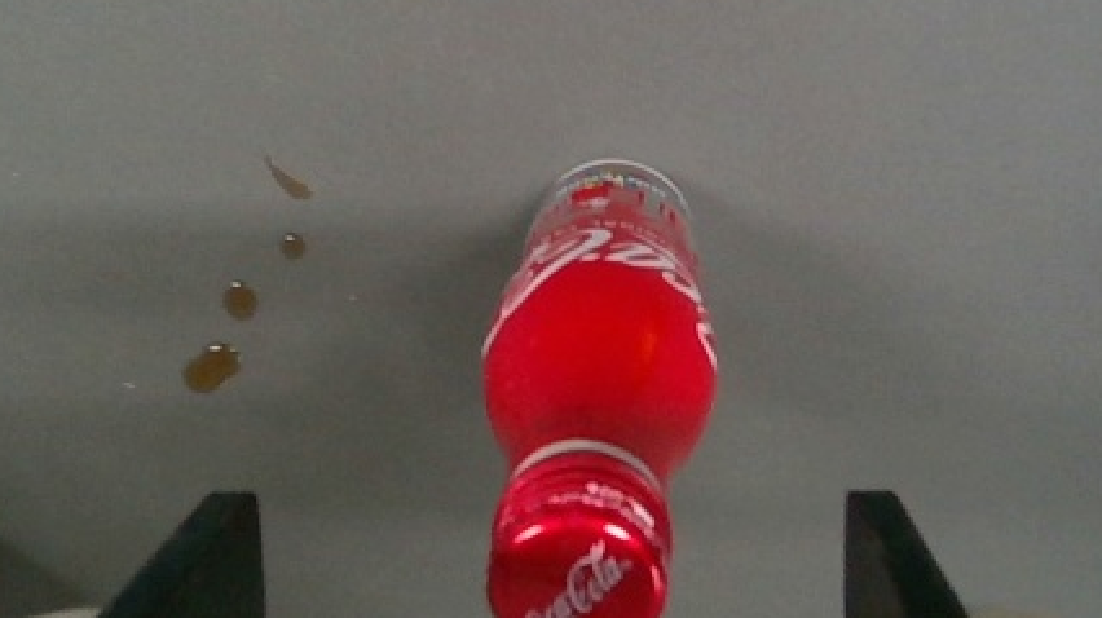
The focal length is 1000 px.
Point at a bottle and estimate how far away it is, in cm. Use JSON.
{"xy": [601, 363], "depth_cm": 18.5}
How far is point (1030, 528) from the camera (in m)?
0.343
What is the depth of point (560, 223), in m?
0.256
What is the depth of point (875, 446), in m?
0.337
